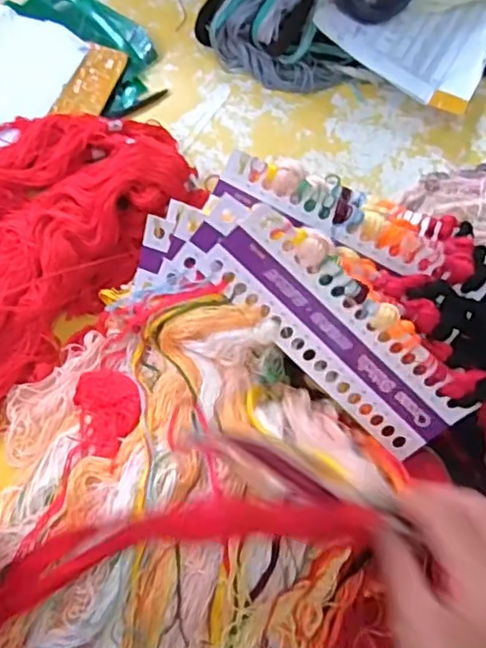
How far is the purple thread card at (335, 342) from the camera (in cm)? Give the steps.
Endpoints: (232, 227), (441, 433)
Real span ≈ 24.0 cm
Span in pixels = sqrt((441 - 232)^2 + (433 - 227)^2) = 293 px
Focal length ≈ 610 px
Distance from the camera = focal length * real span / span in pixels = 610 * 24.0 / 293 = 50.0 cm
